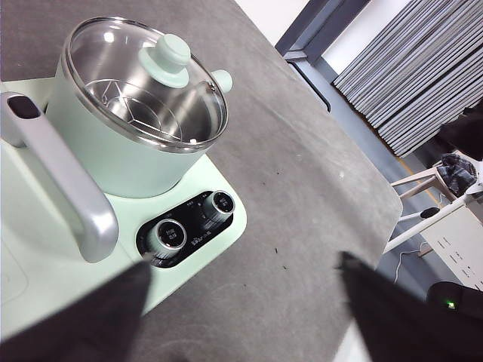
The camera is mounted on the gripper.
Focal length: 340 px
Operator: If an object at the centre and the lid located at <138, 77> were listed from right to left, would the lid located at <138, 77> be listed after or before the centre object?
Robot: After.
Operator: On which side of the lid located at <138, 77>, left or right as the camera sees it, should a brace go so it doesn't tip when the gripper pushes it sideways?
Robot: Left.
